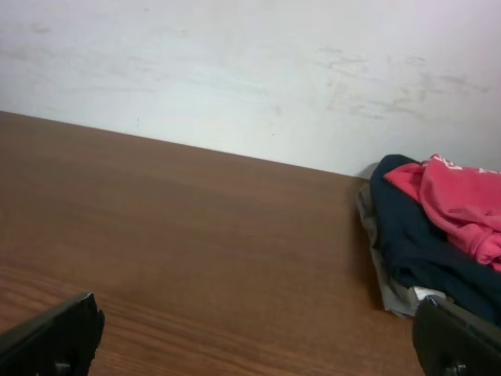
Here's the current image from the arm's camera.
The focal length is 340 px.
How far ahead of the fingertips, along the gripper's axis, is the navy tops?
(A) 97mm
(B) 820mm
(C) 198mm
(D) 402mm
(C) 198mm
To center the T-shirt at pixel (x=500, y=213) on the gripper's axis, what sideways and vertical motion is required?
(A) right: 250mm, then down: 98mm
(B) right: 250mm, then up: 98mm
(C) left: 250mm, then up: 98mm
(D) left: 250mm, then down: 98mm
(A) right: 250mm, then down: 98mm
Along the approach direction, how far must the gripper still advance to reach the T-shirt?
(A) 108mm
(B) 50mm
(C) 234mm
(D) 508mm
(C) 234mm
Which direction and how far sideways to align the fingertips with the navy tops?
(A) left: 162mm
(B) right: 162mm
(B) right: 162mm
